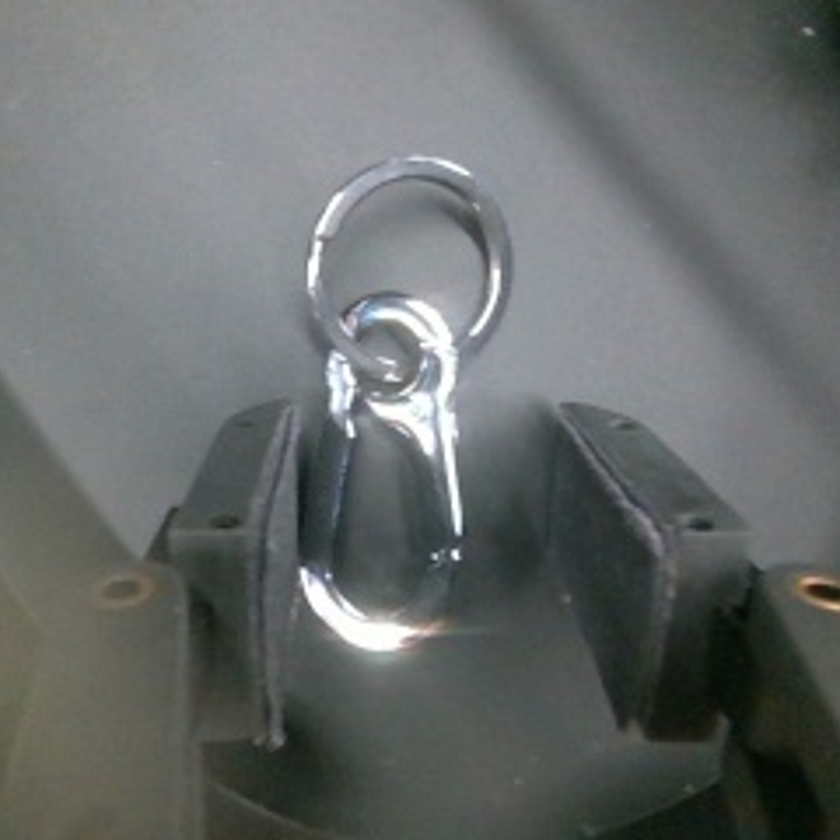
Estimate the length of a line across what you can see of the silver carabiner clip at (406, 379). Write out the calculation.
Actual size ≈ 7.3 cm
Edge pixels: (400, 646), (412, 160)
Size in pixels = √((412 - 400)² + (646 - 160)²) = 486 px
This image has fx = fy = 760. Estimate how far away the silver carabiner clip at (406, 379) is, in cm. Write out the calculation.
Distance from the camera = focal length · actual size / size in pixels = 760 · 7.3 / 486 = 11.4 cm
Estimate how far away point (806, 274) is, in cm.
11.4
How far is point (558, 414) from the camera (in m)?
0.112
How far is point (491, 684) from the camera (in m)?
0.115
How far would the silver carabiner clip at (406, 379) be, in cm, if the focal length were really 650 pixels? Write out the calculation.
Distance from the camera = focal length · actual size / size in pixels = 650 · 7.3 / 486 = 9.8 cm
